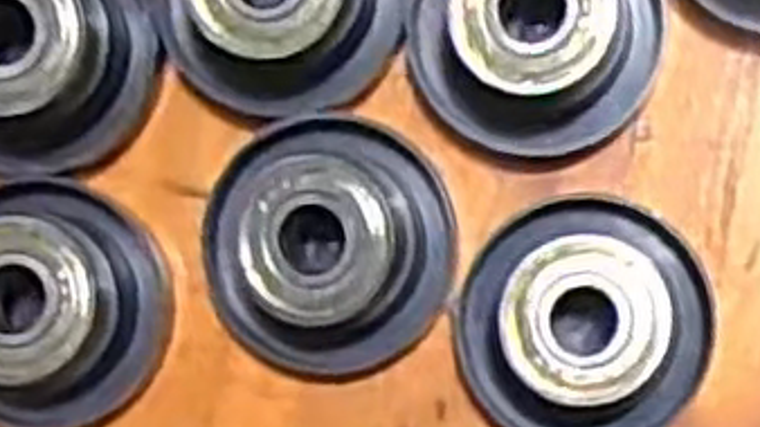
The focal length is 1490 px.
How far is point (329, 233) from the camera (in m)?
0.184
